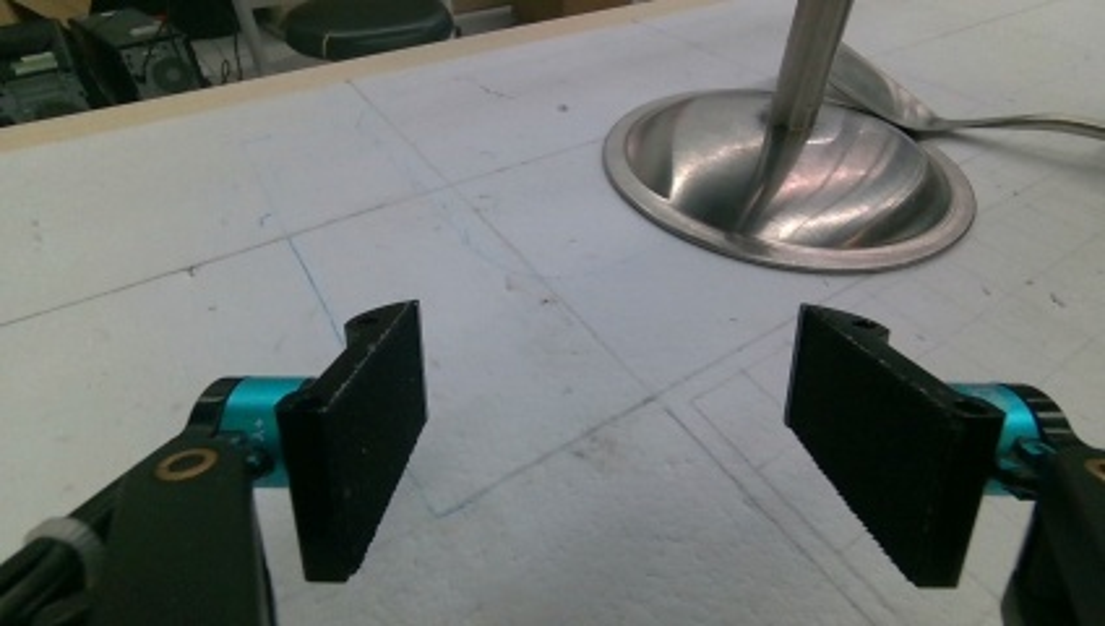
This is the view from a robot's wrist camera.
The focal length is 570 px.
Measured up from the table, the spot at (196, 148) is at zero centimetres.
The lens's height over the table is twelve centimetres.
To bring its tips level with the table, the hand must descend four centimetres.
